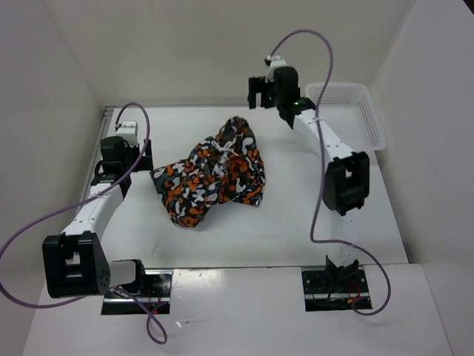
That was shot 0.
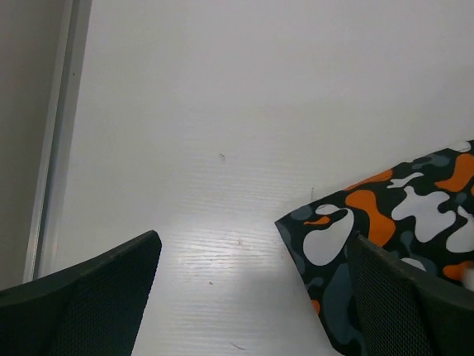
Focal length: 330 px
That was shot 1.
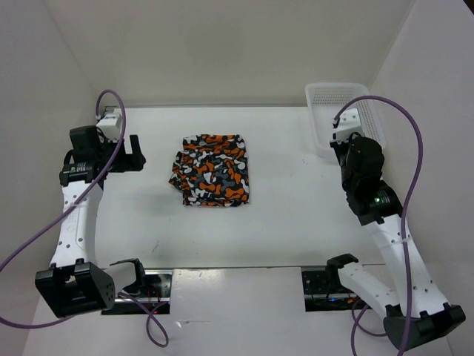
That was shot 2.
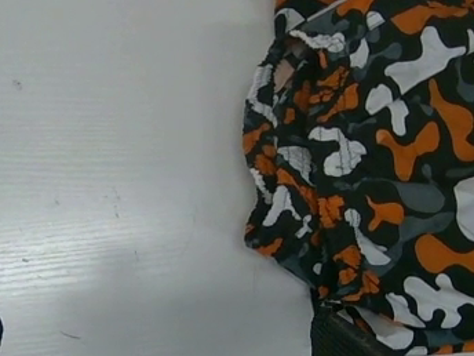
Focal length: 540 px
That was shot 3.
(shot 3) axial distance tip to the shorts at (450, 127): 20.6 cm
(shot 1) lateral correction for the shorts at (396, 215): Right
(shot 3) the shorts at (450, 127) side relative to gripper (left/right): Right
